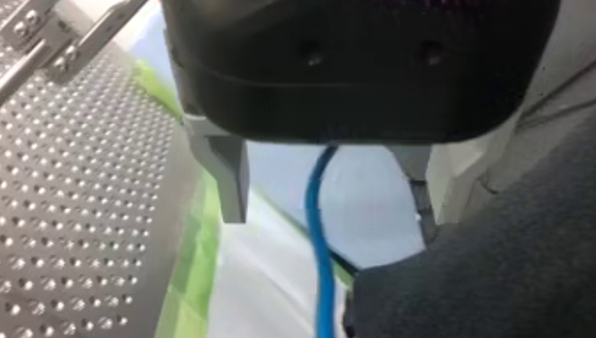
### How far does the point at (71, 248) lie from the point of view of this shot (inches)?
Depth: 13.1 in.

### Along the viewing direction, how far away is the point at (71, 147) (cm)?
It's 41.5 cm away.

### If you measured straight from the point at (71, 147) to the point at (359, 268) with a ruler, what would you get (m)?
It comes to 0.553 m.

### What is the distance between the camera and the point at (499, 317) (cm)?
Somewhere near 63.4 cm.

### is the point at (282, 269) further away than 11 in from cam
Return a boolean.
true

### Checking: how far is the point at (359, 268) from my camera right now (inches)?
It's about 34.0 in away.

